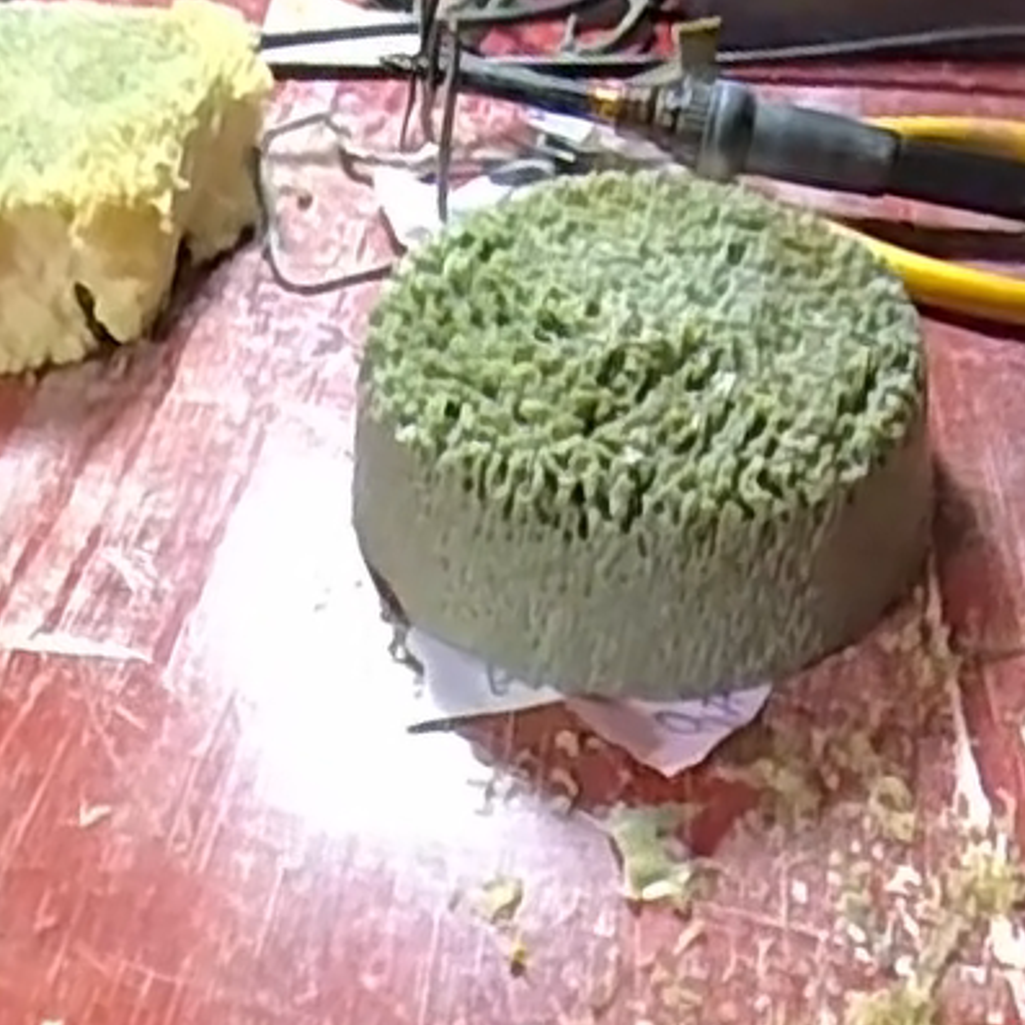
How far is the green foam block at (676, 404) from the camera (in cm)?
28.6
